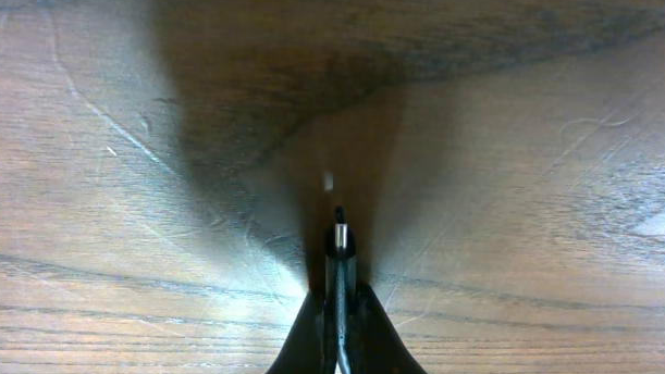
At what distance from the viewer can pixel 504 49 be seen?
2.28 inches

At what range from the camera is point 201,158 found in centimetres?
6.7

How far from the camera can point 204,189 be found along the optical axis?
0.232 feet

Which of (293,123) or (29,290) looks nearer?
(293,123)

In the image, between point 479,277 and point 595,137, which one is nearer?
point 595,137

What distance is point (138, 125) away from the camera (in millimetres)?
62

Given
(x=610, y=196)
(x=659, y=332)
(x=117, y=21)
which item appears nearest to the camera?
(x=117, y=21)

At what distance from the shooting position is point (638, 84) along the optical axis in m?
0.062

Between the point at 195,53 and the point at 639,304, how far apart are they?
0.441 feet

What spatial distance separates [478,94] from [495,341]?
8.7cm

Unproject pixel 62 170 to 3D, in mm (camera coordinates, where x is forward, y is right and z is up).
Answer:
(66, -51, 3)

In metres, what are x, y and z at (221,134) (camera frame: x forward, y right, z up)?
(0.064, -0.020, 0.010)

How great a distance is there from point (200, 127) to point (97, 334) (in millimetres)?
76

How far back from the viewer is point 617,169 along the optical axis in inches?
2.89

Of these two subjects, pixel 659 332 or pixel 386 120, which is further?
pixel 659 332

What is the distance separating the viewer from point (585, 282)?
0.315 ft

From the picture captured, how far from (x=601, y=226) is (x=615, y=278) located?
24mm

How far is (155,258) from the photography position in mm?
82

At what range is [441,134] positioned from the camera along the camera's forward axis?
0.067m

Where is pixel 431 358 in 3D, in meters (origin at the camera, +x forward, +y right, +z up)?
(0.116, 0.033, -0.057)

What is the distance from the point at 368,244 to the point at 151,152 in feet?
0.163

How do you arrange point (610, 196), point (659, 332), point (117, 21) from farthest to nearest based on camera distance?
1. point (659, 332)
2. point (610, 196)
3. point (117, 21)

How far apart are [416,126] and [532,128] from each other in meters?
0.022
